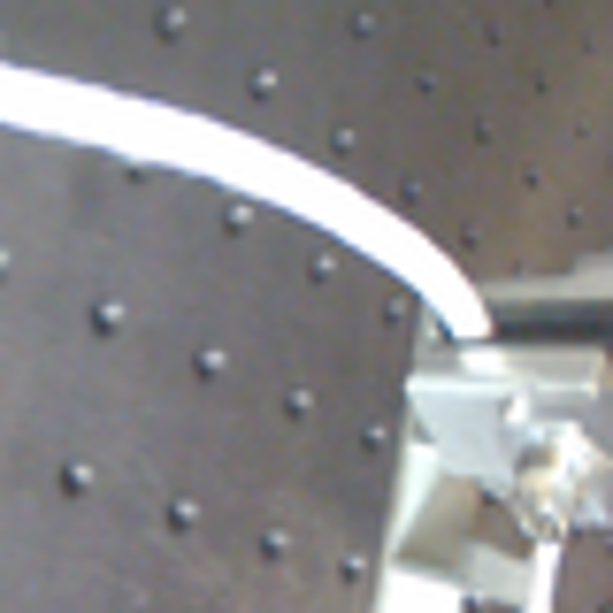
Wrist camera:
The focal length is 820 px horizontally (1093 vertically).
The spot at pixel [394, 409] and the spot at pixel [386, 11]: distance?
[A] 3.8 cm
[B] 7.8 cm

B

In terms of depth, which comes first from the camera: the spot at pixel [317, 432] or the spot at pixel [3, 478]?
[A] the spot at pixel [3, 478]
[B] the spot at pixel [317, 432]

A

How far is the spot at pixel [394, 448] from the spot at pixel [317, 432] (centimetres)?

2.5 cm

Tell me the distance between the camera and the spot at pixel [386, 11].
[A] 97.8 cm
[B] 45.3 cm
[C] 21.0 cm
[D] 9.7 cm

C

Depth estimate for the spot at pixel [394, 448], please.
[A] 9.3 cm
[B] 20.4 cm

B

